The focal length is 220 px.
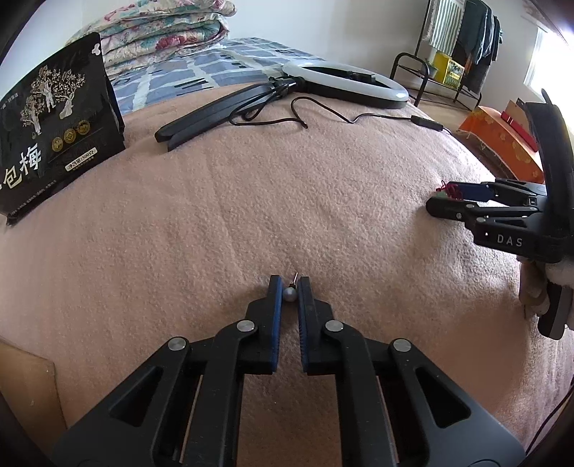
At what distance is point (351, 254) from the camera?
5.40 inches

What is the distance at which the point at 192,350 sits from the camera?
0.07m

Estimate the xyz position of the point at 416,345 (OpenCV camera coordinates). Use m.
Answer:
(0.077, 0.071, 0.101)

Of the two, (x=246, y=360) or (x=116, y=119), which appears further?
(x=116, y=119)

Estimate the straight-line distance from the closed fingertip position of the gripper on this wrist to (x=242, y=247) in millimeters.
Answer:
36

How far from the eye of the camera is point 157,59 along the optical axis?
1.781 ft

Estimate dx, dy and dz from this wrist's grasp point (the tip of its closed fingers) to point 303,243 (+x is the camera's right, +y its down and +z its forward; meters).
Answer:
(0.010, -0.025, 0.009)

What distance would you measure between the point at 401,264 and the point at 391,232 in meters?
0.03

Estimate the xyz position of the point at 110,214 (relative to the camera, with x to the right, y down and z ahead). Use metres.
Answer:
(-0.147, -0.010, 0.139)

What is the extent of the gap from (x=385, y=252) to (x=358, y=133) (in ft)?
0.52

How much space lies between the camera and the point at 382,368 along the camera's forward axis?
0.206ft

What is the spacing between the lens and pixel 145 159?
181mm

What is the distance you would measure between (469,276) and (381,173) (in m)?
0.12

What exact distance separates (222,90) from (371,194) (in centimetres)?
26.9

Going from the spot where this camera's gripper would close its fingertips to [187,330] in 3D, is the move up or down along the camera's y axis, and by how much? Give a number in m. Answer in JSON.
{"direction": "down", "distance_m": 0.021}

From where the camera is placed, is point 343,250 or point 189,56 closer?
point 343,250

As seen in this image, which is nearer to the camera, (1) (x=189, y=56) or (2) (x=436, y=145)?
(2) (x=436, y=145)

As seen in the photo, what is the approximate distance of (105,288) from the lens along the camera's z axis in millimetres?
105

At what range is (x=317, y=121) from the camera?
23.9cm

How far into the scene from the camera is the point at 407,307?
117 millimetres

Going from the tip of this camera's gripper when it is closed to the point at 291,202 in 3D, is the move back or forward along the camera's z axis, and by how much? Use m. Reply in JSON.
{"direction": "forward", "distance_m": 0.029}

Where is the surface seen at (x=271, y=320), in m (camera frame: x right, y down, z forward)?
(-0.007, 0.038, 0.083)

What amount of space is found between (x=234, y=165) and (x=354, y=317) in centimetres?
14.7

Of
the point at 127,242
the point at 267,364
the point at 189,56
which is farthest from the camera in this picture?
the point at 189,56

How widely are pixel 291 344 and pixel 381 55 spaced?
7.007ft

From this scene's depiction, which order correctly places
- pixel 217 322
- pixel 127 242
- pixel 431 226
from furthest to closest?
1. pixel 431 226
2. pixel 127 242
3. pixel 217 322

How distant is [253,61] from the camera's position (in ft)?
1.55
